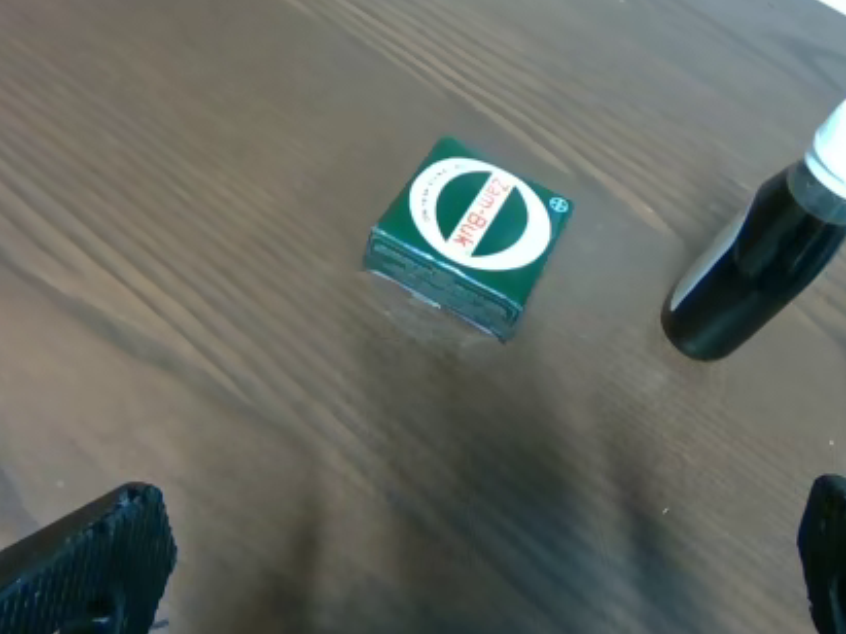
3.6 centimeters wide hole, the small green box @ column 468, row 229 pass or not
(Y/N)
N

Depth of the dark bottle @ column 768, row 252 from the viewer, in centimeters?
23.3 centimeters

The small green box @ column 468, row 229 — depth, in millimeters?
251 millimeters

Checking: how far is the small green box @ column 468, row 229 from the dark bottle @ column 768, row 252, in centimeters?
10.7 centimeters

